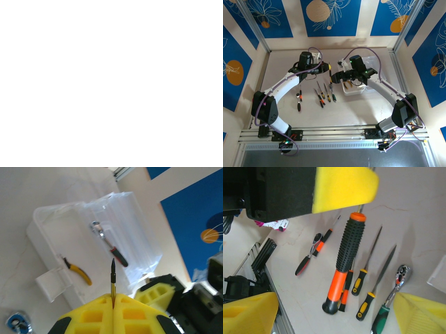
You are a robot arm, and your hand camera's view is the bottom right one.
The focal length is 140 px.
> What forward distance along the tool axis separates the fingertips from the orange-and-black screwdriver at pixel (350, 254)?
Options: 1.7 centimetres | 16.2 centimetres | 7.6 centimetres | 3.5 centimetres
1.7 centimetres
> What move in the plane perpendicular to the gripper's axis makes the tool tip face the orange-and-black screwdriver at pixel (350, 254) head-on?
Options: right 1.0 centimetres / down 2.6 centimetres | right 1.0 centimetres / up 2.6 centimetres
right 1.0 centimetres / up 2.6 centimetres
